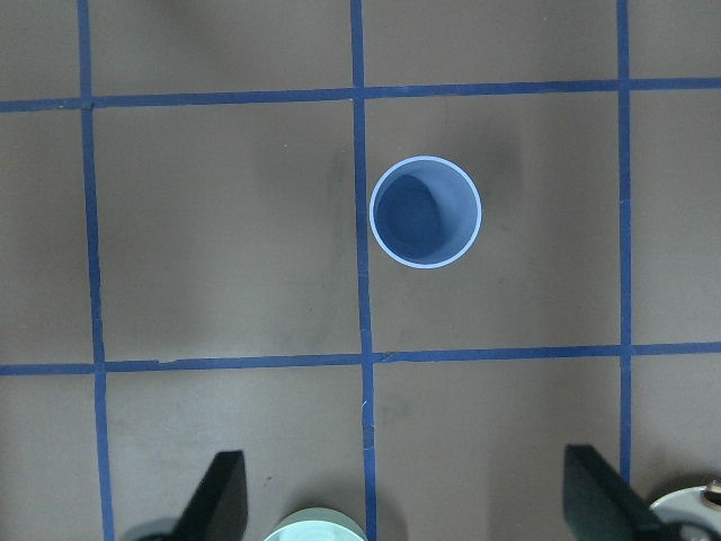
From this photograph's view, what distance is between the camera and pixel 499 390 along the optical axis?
47.9 cm

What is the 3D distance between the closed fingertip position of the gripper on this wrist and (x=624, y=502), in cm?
6.5

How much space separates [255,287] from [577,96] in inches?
13.13

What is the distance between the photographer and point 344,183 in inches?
18.42

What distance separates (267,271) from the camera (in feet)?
1.551

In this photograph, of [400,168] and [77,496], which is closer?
[400,168]

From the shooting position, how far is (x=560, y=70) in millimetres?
461

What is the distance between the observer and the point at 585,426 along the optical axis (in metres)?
0.481

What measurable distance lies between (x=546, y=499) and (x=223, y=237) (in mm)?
383

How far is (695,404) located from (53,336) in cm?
59.2

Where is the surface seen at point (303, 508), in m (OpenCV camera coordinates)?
(-0.055, 0.221, 0.487)

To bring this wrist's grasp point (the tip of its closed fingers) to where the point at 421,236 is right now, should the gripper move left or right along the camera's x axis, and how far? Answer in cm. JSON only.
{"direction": "right", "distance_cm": 4.1}

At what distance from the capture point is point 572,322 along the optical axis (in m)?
0.475

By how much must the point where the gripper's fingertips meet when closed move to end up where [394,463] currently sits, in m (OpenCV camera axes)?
(0.018, 0.121, 0.324)

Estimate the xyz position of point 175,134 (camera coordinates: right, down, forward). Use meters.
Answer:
(-0.167, -0.121, 0.465)

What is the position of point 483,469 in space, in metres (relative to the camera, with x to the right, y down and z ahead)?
(0.112, 0.184, 0.484)

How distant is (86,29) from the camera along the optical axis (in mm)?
459

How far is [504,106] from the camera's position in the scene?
0.463 metres

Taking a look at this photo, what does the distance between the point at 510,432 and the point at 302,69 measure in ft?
1.238

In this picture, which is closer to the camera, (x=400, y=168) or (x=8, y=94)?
(x=400, y=168)

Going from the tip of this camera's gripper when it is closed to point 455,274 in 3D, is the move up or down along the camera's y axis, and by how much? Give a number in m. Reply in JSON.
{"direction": "up", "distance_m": 0.054}

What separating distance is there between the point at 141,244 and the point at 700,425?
0.537m

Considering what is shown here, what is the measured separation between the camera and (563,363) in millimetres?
478

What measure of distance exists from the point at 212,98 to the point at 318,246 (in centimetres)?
16.0
